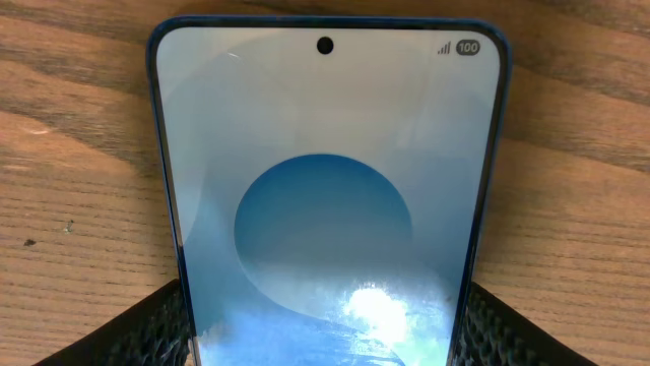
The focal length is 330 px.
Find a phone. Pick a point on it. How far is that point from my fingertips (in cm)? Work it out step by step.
Where the fingertips would meet: pixel (324, 300), depth ≈ 9.5 cm
Phone: pixel (328, 115), depth ≈ 7.4 cm
Forward = object depth - fingertip depth = 7.4 - 9.5 = -2.1 cm
Right of the fingertips ≈ 0.1 cm
Down from the fingertips ≈ -4.9 cm
Total distance = √(forward² + right² + down²) = √((-2.1)² + 0.1² + (-4.9)²) = 5.3 cm
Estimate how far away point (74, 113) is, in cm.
8.0
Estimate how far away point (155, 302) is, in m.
0.077
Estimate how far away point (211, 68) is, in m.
0.071
